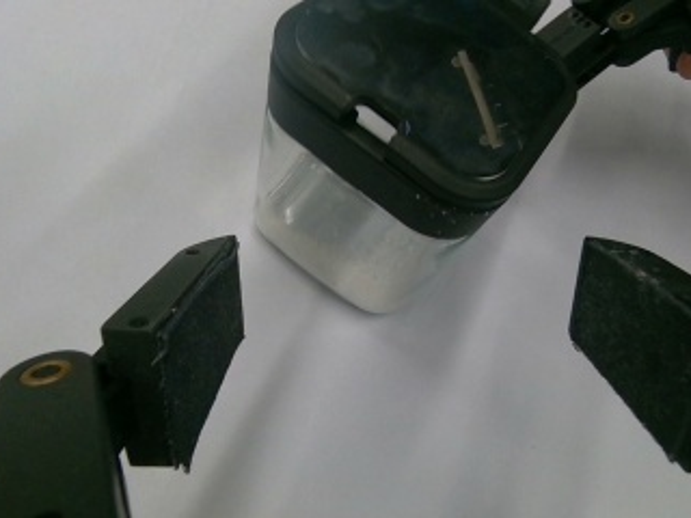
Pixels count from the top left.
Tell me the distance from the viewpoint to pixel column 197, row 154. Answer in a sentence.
The z-distance from the camera to pixel column 197, row 154 is 19.9 centimetres.
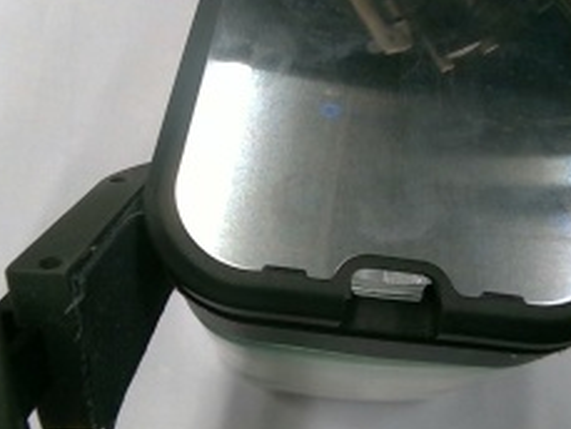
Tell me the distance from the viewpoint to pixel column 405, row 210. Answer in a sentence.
The z-distance from the camera to pixel column 405, row 210 is 7.8 centimetres.
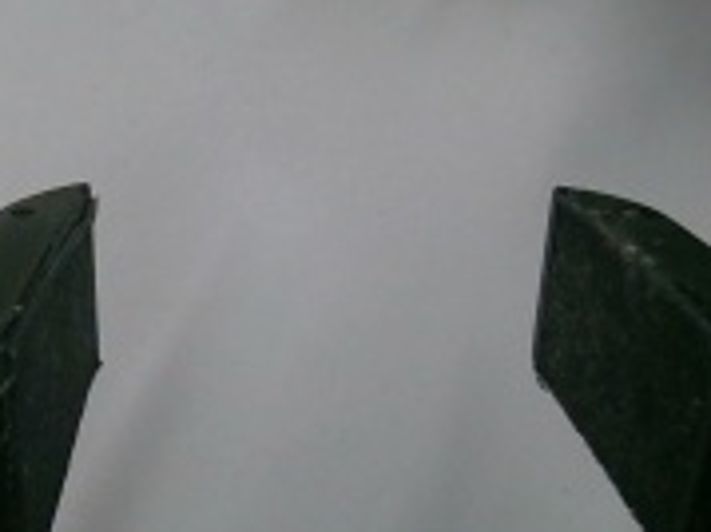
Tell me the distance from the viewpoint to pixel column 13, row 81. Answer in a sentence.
The z-distance from the camera to pixel column 13, row 81 is 18.0 centimetres.
